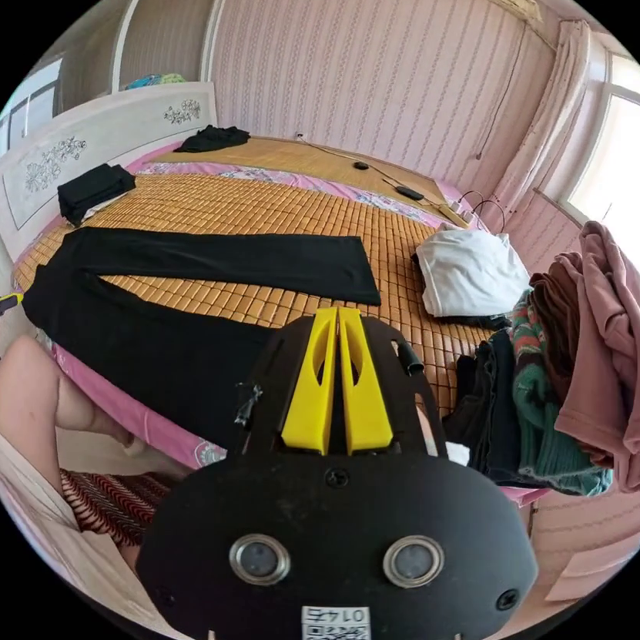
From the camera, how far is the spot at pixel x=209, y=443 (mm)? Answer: 314
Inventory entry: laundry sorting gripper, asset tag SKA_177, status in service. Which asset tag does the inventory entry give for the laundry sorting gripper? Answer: SKA_177
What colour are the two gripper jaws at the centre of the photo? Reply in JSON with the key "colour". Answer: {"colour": "yellow"}
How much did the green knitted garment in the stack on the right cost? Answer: The photo can't show what the garment cost.
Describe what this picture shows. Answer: A fisheye view over a gripper shows a bed in a room with patterned pink walls, with clothes laid out, folded and stacked on it.
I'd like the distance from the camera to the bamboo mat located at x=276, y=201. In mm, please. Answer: 806
